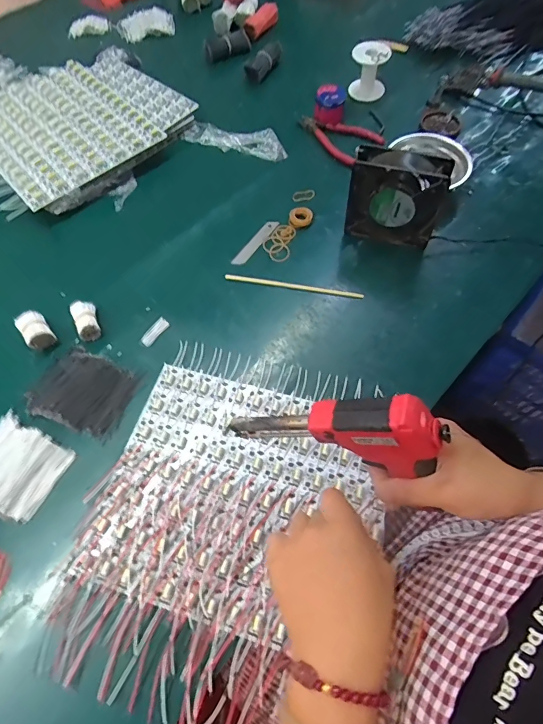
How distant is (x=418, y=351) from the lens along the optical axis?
0.51 m

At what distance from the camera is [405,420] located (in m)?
0.27

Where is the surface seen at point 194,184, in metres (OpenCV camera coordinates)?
(-0.128, -0.295, 0.683)

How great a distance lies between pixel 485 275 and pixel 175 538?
516mm

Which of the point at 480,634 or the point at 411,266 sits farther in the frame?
the point at 411,266

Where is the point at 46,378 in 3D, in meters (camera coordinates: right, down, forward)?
(-0.280, 0.020, 0.513)

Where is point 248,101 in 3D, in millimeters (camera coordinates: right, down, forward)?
(-45, -501, 794)

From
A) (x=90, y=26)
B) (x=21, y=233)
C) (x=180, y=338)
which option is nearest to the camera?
(x=180, y=338)

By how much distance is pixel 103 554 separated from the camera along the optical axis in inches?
16.40

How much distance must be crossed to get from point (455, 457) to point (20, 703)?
42.9 cm

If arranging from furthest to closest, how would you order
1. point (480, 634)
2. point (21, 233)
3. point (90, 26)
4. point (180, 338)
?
point (90, 26) → point (21, 233) → point (180, 338) → point (480, 634)

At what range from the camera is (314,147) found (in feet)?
2.36

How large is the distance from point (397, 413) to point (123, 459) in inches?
12.64

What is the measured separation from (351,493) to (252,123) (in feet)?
2.32

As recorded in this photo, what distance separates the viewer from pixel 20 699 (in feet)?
1.19

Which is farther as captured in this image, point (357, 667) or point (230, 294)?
point (230, 294)

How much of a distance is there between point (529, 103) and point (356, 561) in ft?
2.58

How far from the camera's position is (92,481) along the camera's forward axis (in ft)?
1.49

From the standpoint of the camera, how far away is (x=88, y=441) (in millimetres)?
476

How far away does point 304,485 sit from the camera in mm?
439

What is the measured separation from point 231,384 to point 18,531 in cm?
27.3

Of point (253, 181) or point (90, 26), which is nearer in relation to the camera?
point (253, 181)

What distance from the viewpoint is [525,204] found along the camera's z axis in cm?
60.8
